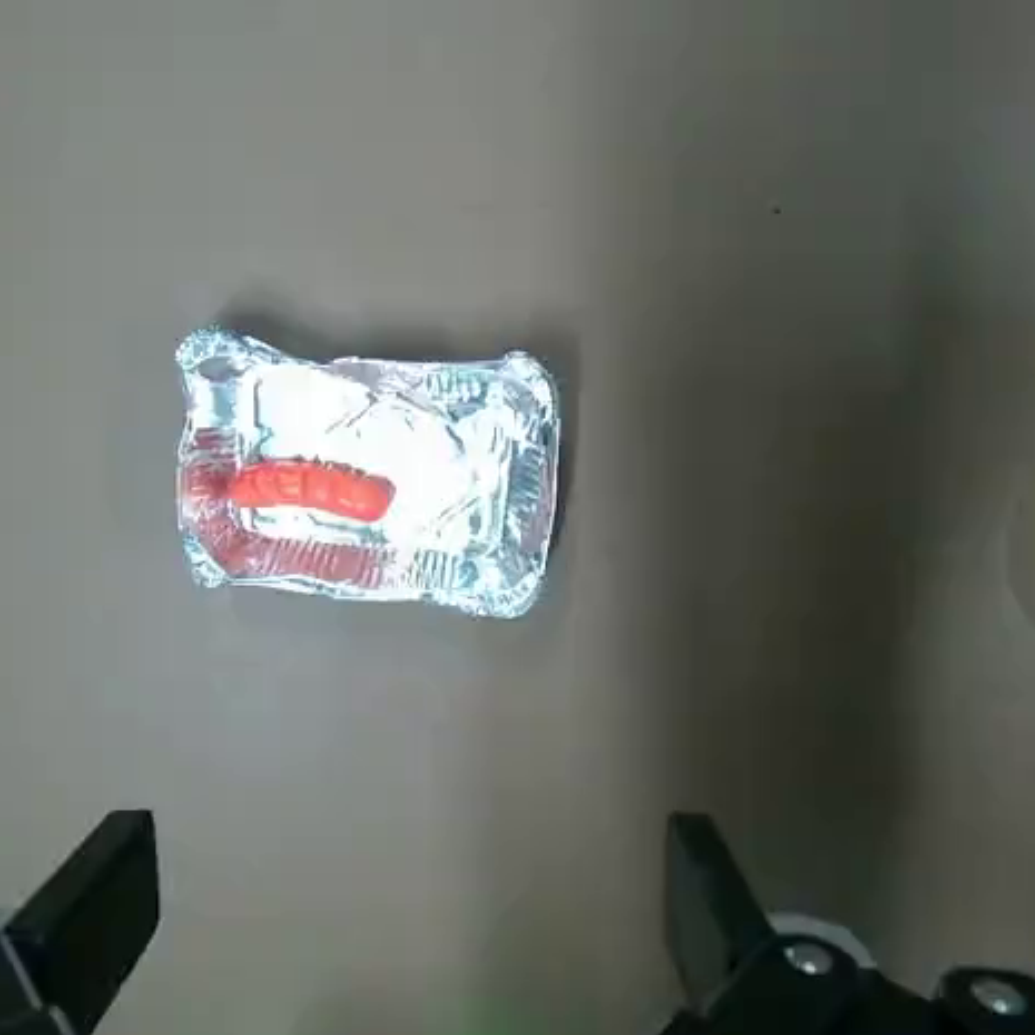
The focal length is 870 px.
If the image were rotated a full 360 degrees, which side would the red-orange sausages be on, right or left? left
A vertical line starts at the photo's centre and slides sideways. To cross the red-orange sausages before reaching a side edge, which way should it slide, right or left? left
